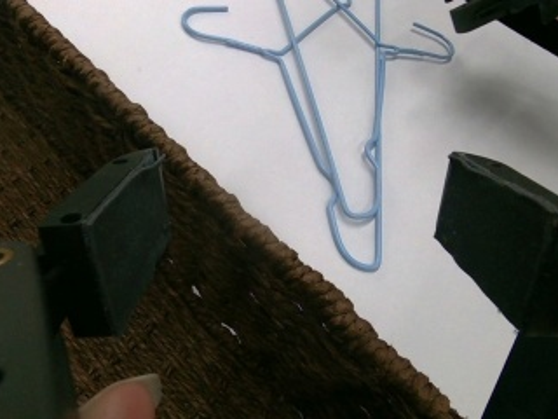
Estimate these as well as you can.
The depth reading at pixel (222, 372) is twenty centimetres.
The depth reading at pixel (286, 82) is thirty-four centimetres.
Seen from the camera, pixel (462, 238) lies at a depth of ten centimetres.
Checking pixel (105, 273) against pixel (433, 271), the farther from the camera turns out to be pixel (433, 271).
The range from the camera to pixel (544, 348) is twenty-six centimetres.
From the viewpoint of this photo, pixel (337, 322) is eleven centimetres away.
